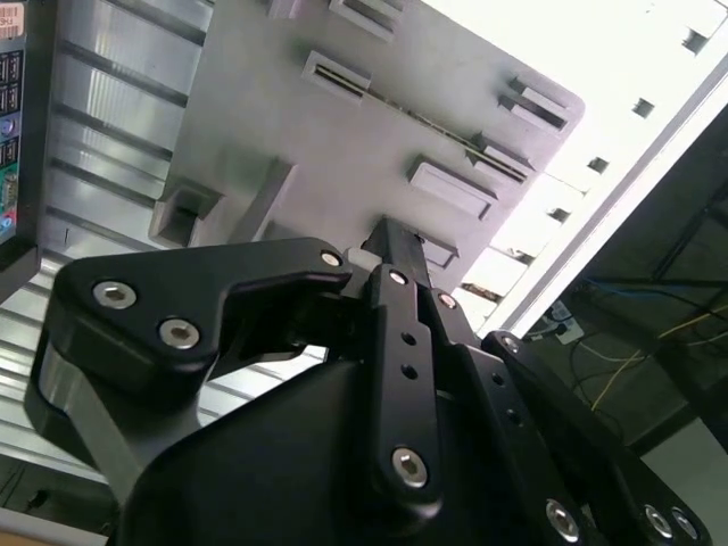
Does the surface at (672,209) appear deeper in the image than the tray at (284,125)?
Yes.

